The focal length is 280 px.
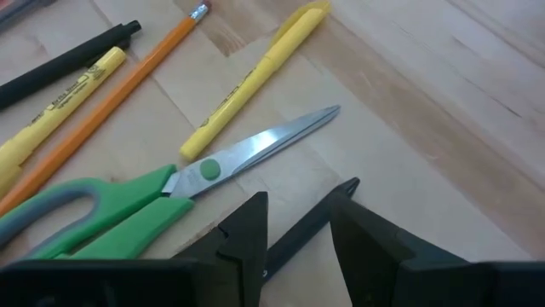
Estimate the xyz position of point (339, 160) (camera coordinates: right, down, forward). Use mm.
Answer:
(36, 3, 151)

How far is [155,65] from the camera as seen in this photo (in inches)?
6.78

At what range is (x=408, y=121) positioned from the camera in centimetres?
16.1

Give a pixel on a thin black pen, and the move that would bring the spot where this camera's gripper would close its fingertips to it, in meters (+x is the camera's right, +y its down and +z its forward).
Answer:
[306, 228], offset (0.006, 0.017, 0.025)

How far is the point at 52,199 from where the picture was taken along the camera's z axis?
0.133 meters

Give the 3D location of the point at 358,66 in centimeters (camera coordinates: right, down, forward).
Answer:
(5.4, -5.7, 17.6)

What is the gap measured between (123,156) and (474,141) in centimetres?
19.7

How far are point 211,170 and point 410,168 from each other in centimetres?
10.6

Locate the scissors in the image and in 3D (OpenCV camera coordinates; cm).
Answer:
(111,213), at (-7.5, 2.7, 12.8)

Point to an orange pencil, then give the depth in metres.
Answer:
(111, 94), 0.159 metres

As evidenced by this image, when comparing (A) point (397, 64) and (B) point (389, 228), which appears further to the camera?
(A) point (397, 64)

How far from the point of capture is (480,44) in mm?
185

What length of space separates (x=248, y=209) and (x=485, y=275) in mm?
62

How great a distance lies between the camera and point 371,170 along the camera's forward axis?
14.9 cm

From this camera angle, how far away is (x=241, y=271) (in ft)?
0.194

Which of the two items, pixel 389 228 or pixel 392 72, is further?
pixel 392 72

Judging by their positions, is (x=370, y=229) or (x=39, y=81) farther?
(x=39, y=81)

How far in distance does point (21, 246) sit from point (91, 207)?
3.4 cm

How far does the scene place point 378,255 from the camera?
6.7cm

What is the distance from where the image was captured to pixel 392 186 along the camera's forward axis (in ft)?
0.479
